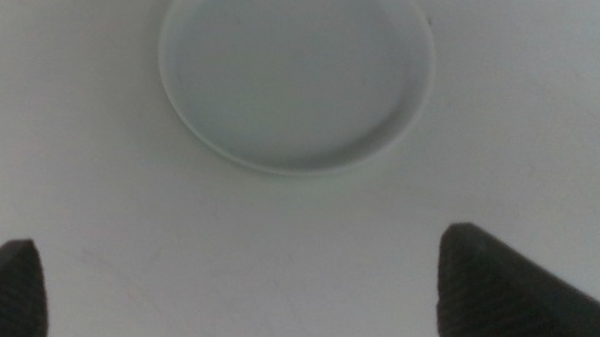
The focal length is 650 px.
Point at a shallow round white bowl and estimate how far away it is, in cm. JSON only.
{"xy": [297, 39], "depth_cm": 48.9}
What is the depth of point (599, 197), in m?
0.426
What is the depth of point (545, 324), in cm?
8.4
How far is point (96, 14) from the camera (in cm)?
50.8
